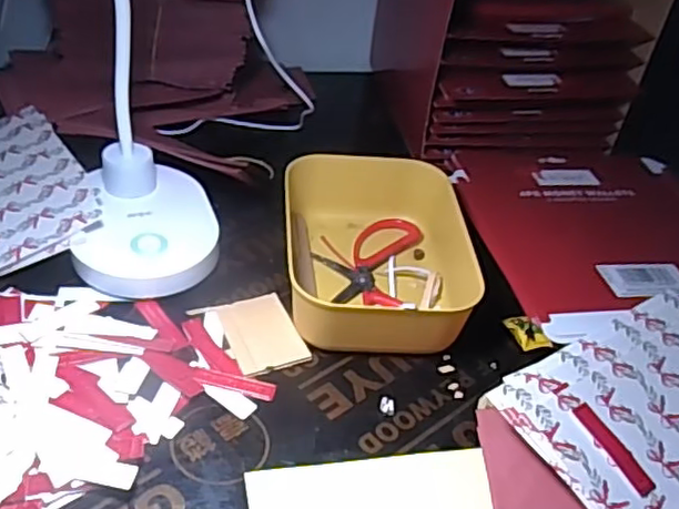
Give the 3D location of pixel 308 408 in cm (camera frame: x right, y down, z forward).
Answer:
(-2.1, 10.6, 45.9)

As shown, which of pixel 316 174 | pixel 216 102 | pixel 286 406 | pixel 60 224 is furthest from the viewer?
pixel 216 102

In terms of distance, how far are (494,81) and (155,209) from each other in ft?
1.13

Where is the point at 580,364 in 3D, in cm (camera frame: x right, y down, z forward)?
(15.3, 7.1, 44.1)

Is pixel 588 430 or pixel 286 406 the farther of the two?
pixel 286 406

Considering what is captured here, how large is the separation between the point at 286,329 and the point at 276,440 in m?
0.10

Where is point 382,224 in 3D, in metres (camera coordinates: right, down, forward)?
(0.036, -0.024, 0.613)

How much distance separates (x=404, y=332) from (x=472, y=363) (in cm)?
6.1

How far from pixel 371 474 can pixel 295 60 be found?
579 mm

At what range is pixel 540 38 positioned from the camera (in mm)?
667

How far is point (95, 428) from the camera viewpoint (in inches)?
16.29

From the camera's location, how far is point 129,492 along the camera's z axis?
1.276ft

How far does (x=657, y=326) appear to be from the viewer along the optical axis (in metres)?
0.47

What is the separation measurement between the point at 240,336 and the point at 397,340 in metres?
0.12

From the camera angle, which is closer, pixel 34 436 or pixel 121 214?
pixel 34 436

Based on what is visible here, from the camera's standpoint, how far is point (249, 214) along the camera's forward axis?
0.62m

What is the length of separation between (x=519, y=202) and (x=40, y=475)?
0.45 m

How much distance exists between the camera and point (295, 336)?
19.73 inches

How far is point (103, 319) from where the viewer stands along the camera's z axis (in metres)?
0.49

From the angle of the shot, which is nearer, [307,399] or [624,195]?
[307,399]

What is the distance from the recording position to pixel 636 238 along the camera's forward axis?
1.994 ft

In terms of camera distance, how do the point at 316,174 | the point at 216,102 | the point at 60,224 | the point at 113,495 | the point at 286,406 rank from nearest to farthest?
the point at 113,495
the point at 286,406
the point at 60,224
the point at 316,174
the point at 216,102

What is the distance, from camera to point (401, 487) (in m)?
0.42
